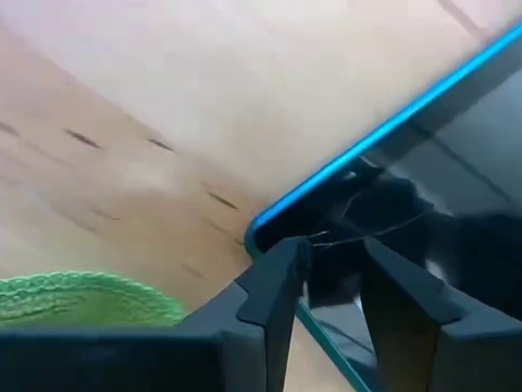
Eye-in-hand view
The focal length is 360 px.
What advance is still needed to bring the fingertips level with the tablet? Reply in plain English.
Counting only the direction the gripper points, the tablet is ahead of the jaw tips by 1.0cm.
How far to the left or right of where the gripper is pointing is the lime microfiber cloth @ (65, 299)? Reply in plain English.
Laterally, the lime microfiber cloth lies away from the gripper tips by 8.0cm to the left.
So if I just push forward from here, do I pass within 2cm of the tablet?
no
